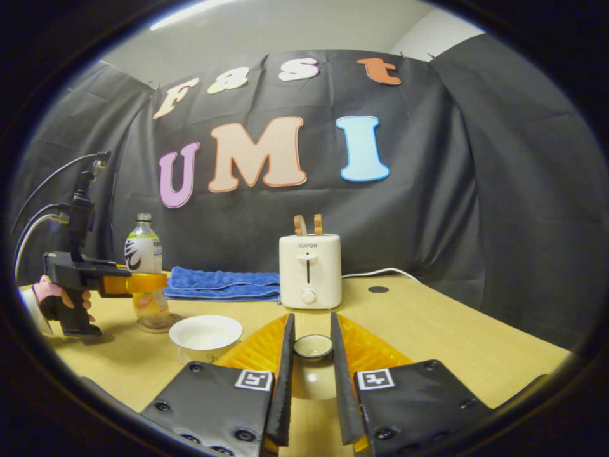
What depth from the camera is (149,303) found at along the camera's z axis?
0.825 feet

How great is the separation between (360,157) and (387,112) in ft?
0.97

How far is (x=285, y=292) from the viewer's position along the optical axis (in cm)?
43.1

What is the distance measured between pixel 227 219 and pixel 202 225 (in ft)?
0.43

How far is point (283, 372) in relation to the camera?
7.0cm

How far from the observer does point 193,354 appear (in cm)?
15.5

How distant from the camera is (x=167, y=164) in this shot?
0.82m

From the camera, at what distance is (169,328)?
0.878ft

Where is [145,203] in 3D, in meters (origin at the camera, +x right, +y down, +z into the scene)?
(-0.843, -0.155, 0.828)

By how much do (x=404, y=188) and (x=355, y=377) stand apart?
744 mm

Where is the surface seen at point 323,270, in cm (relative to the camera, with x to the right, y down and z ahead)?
(3.9, 9.8, 41.4)

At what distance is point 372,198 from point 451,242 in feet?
1.27

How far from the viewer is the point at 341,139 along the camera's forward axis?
720 mm

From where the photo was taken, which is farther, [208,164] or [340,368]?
[208,164]

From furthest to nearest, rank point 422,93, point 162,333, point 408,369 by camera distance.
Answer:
1. point 422,93
2. point 162,333
3. point 408,369

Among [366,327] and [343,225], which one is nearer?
[366,327]

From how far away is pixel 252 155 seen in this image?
2.463 feet

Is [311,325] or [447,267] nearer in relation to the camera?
[311,325]

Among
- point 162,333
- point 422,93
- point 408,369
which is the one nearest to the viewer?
point 408,369

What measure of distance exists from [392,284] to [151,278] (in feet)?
2.07

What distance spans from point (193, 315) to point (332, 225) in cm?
55.8

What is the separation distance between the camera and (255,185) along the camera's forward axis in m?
0.76

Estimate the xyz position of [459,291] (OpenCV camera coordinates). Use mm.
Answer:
(647, 295, 633)
